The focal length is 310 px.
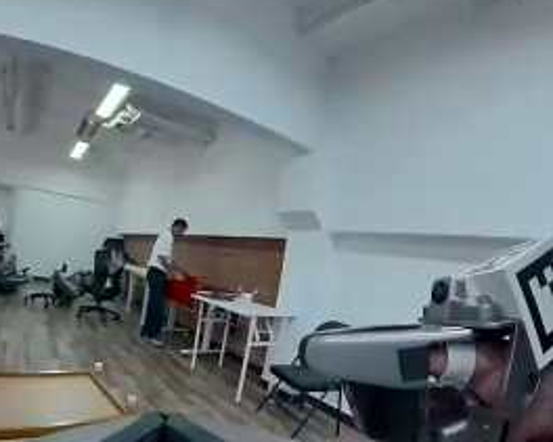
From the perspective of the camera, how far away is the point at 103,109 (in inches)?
138.18

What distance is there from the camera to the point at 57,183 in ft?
15.842

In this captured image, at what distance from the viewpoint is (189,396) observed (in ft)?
7.021

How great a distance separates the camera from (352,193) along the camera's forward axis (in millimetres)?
2615

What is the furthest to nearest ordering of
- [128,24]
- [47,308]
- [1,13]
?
[47,308]
[128,24]
[1,13]

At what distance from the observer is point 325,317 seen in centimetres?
259.9

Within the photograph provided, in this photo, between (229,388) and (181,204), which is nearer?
(229,388)

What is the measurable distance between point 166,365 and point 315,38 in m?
3.324

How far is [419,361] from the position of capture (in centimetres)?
17.8

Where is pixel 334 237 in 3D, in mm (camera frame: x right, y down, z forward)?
(482, 135, 2762)

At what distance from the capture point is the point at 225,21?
7.196 ft

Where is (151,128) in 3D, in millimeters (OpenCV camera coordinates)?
(-1785, -1441, 4458)

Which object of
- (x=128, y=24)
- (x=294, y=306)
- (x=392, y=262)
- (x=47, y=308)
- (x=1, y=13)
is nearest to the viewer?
(x=1, y=13)

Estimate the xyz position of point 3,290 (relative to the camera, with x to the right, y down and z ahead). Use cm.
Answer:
(-436.3, 105.8, 374.1)

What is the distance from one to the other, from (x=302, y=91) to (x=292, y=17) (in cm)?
68.9

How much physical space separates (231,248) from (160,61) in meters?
2.375

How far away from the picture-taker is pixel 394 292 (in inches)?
91.83

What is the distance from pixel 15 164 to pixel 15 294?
2.443 meters

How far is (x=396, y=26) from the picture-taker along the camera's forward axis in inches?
101.17

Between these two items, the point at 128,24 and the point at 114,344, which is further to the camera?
the point at 114,344

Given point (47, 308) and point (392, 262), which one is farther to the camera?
point (47, 308)

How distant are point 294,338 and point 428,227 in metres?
1.359

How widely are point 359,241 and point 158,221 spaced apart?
11.758ft
